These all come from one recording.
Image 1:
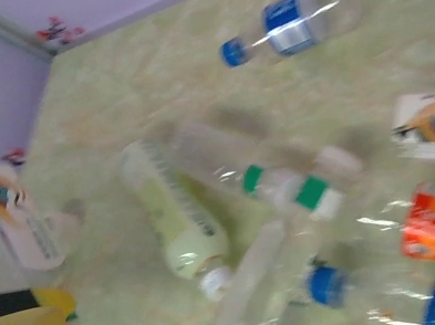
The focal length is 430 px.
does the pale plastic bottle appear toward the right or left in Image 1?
right
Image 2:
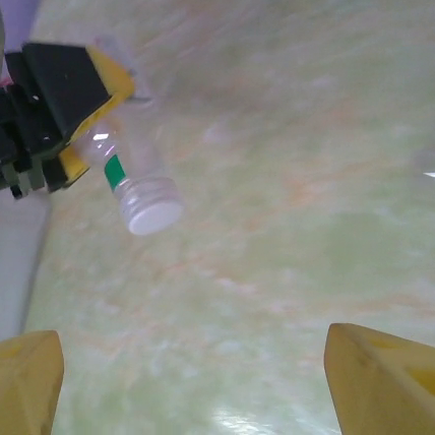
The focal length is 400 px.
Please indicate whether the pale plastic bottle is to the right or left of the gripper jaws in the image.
left
